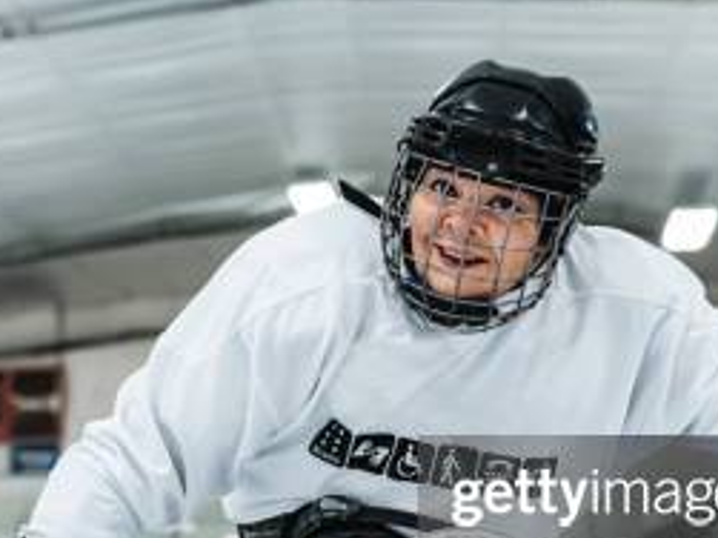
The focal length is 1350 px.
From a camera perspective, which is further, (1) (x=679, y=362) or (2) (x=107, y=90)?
(2) (x=107, y=90)

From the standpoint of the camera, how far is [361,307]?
157cm

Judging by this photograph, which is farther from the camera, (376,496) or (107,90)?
(107,90)

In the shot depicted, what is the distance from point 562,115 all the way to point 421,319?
0.95ft

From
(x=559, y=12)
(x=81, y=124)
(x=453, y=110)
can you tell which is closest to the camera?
(x=453, y=110)

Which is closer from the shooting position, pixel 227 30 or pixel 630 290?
pixel 630 290

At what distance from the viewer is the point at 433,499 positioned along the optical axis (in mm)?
1634

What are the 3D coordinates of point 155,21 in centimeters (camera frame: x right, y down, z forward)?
(-104, -126, 689)

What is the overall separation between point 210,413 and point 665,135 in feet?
23.7

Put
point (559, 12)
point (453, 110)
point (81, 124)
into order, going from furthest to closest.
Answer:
point (81, 124) > point (559, 12) > point (453, 110)

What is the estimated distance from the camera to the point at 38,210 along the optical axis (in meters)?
9.34

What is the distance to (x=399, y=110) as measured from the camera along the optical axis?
8206mm

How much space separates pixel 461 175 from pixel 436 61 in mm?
6170

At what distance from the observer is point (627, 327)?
1650mm

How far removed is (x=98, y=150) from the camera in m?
8.43

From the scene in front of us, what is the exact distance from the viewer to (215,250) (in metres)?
10.6

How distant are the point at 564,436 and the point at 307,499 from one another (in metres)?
0.32

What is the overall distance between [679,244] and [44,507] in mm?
9378

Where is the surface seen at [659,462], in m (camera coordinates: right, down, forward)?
(0.39, 0.25, 1.77)

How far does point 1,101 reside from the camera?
7.52 meters

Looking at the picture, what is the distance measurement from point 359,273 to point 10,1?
17.2 feet

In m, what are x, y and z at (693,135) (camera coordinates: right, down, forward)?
(2.01, -0.80, 8.37)

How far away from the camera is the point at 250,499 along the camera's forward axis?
1.71 m
